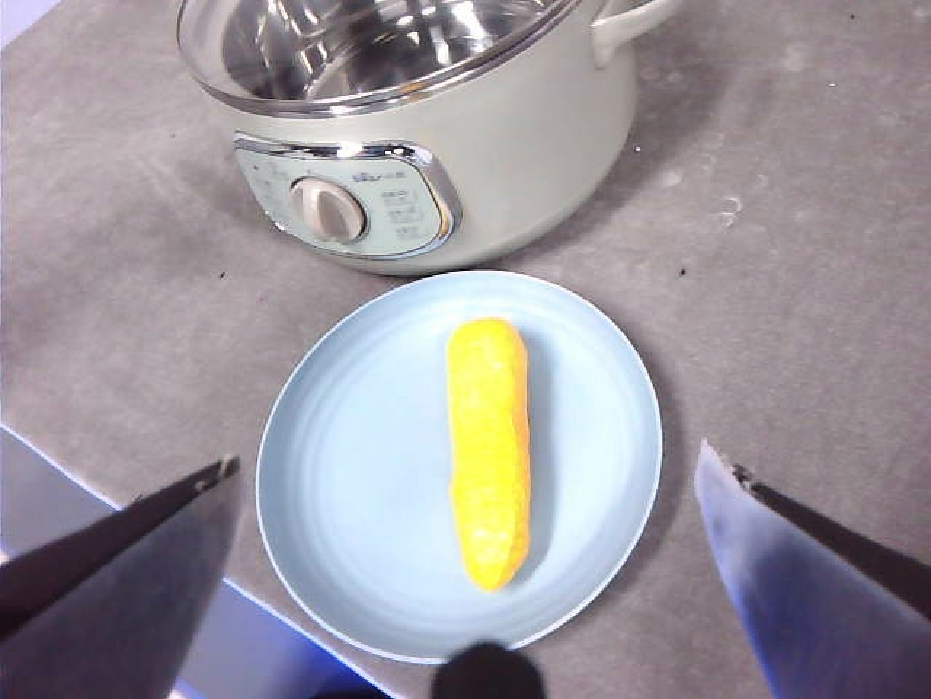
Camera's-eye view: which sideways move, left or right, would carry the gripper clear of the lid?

right

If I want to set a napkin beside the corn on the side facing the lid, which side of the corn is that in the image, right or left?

left

